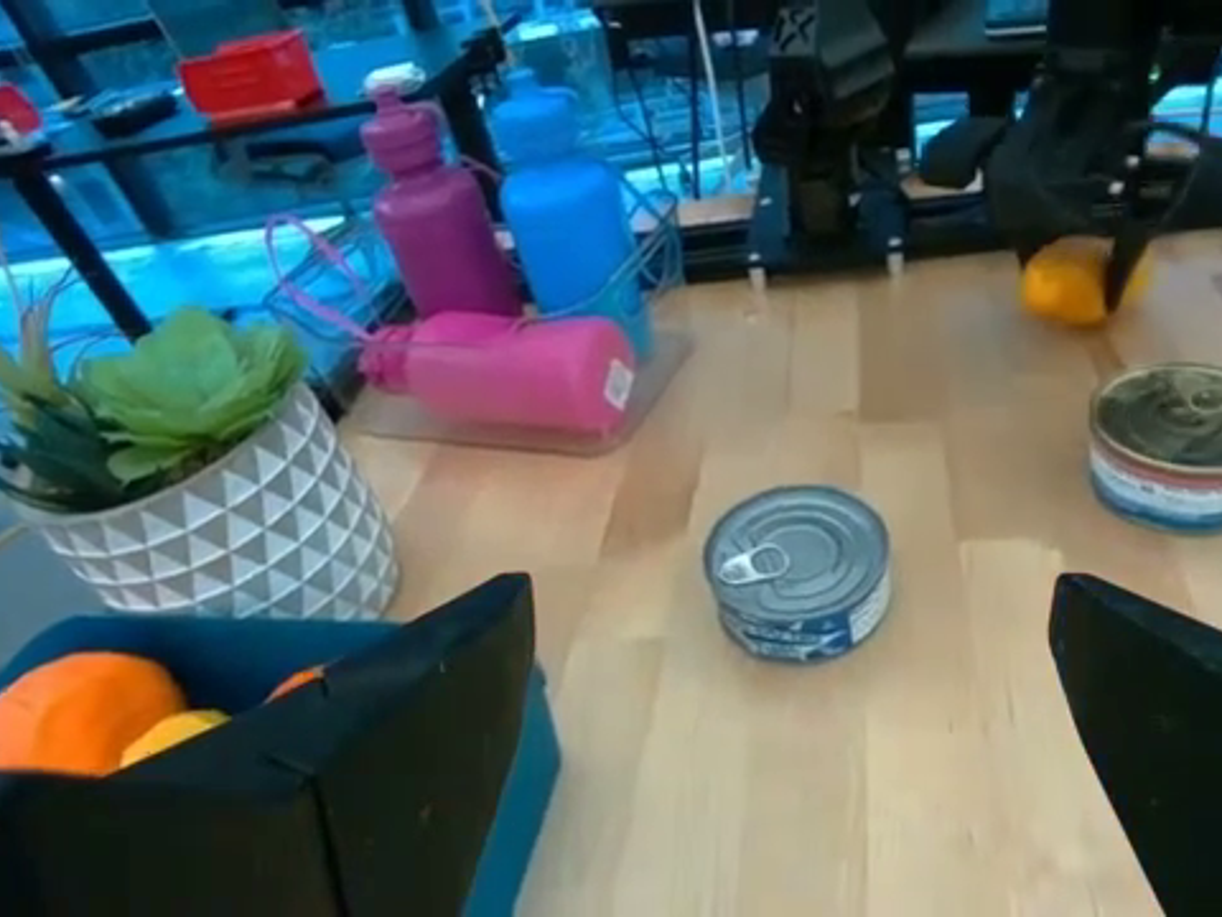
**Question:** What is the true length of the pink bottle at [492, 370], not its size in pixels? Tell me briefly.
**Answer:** It's 18.8 centimeters long.

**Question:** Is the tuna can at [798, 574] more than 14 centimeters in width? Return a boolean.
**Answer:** false

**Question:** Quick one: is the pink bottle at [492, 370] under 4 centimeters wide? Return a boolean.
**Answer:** false

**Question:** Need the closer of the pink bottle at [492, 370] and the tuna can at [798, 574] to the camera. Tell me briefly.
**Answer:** The tuna can is closer.

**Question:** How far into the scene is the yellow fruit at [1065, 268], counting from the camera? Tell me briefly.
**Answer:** Looks like 51.8 centimeters.

